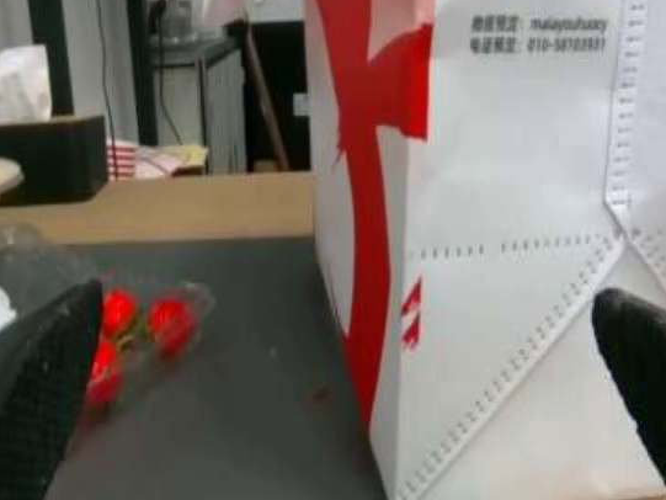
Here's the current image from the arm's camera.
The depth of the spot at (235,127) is 262.5 cm.
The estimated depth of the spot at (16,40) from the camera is 95.9 cm.
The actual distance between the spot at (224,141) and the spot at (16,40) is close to 131.4 cm.
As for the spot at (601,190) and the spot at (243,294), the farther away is the spot at (243,294).
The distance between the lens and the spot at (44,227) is 64.6 cm.
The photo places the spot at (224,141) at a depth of 226.8 cm.
